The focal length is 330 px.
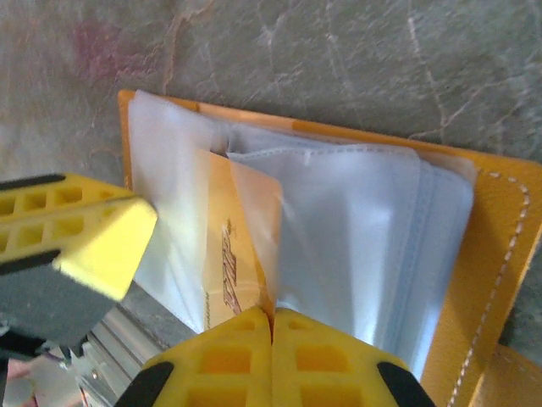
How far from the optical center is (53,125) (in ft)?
0.787

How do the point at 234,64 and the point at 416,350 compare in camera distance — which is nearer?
the point at 416,350

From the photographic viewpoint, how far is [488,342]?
72 millimetres

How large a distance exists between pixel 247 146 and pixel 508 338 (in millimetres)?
80

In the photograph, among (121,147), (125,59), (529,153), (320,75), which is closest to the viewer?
(529,153)

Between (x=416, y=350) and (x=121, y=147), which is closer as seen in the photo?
(x=416, y=350)

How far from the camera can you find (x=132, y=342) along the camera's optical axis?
23.2 centimetres

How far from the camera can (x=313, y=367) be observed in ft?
0.236

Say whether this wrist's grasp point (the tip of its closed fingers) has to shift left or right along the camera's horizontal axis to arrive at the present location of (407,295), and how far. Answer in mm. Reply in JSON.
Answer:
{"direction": "right", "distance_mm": 31}

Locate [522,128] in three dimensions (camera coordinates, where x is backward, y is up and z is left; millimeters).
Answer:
(-61, 13, -46)

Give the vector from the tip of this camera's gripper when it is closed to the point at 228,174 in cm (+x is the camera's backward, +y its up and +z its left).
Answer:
(-0.6, 4.3, 1.4)

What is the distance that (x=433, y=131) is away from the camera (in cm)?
7.2

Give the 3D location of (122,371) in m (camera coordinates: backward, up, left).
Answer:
(-0.265, -0.138, 0.123)

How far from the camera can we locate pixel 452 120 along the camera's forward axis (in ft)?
0.225

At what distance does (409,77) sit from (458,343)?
2.42 inches

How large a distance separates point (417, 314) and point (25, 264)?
11.8 cm

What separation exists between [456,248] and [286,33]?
0.069 metres

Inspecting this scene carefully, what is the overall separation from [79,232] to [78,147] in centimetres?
11.5

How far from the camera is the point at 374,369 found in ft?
0.200

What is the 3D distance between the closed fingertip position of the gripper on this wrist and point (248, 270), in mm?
17

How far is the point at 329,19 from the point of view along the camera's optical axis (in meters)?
0.082

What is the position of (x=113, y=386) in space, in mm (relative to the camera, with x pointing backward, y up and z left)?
(-279, -158, 137)

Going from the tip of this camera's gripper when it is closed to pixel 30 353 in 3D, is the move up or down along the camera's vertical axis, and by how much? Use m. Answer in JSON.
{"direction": "down", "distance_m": 0.029}

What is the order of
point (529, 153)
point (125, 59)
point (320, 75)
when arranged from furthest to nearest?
point (125, 59) → point (320, 75) → point (529, 153)

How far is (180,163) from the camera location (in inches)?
4.81

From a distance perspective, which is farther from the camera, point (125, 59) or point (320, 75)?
point (125, 59)

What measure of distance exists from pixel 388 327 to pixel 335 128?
0.051 meters
